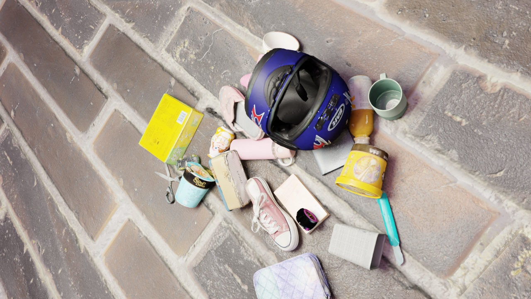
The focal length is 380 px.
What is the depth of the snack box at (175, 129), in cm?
133.9
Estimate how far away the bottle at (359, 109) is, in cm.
102.8
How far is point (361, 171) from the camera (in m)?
0.918
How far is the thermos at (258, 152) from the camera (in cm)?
115.4
